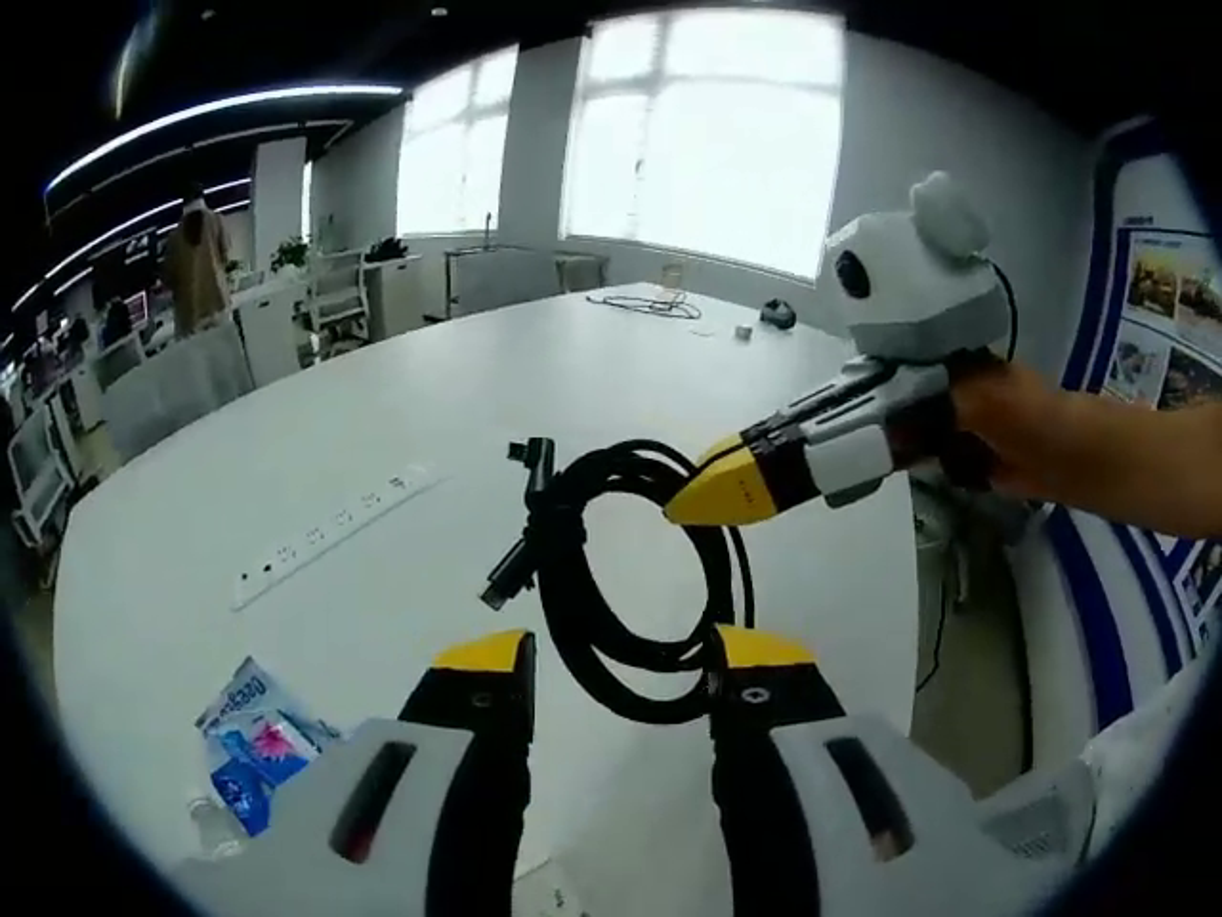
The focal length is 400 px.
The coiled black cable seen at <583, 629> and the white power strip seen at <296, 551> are forty centimetres apart.
